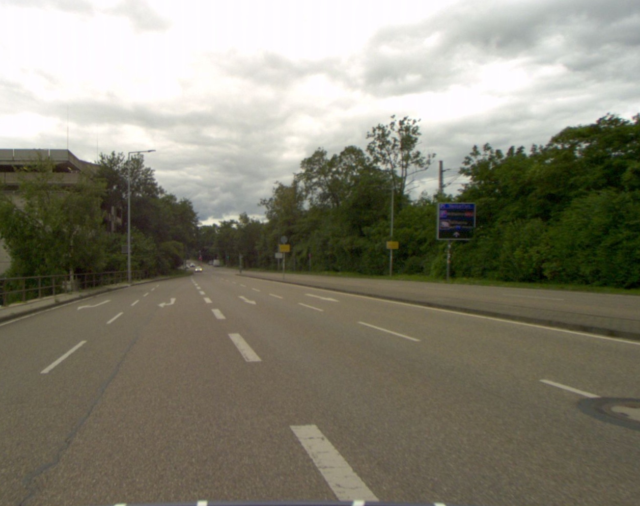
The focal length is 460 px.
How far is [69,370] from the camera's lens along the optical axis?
266 inches

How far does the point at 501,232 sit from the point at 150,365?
96.7 feet

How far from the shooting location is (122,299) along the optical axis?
21.6 metres

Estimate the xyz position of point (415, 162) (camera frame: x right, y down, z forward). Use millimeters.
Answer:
(7746, -8154, 45979)

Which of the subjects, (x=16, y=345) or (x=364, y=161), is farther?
(x=364, y=161)

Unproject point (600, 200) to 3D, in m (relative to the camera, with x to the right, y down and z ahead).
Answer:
(10.99, -2.12, 22.97)

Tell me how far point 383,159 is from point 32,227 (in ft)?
115

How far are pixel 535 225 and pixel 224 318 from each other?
2012 cm

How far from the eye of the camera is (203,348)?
874 centimetres

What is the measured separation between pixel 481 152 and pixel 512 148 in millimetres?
1773

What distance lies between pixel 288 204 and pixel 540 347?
71766mm

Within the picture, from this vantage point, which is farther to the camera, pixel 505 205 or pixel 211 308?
pixel 505 205

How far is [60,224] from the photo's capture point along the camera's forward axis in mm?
22562

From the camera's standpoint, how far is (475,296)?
20.4 m

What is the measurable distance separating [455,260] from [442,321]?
21.8 metres

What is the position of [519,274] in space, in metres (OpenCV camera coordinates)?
(10.10, 1.22, 28.69)

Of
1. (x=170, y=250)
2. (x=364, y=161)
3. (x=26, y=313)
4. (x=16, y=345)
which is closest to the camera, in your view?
(x=16, y=345)

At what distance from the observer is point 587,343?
994cm

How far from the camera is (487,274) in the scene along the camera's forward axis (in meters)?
31.7

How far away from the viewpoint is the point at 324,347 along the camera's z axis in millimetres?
9105

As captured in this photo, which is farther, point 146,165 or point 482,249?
point 146,165

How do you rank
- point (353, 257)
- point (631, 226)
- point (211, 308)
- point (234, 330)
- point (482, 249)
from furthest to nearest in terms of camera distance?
1. point (353, 257)
2. point (482, 249)
3. point (631, 226)
4. point (211, 308)
5. point (234, 330)

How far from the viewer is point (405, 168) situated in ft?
157
